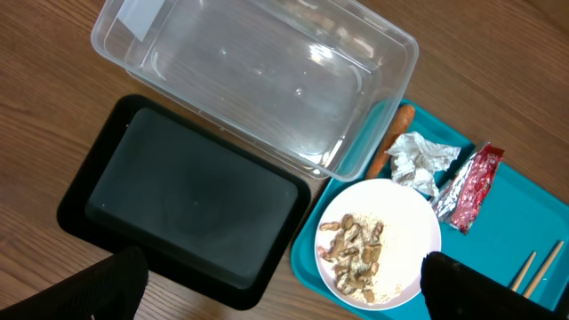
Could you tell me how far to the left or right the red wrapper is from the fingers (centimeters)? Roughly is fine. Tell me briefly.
Estimate: 24 cm to the right.
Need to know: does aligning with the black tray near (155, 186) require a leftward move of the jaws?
yes
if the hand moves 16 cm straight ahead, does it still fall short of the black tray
yes
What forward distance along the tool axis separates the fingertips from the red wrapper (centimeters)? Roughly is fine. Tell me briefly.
27 cm in the pointing direction.
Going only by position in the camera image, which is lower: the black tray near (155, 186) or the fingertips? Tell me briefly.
In the camera image, the fingertips appear lower than the black tray near (155, 186).
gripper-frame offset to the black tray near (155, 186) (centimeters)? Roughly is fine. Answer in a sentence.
Go 17 cm to the left, 13 cm down and 26 cm forward.
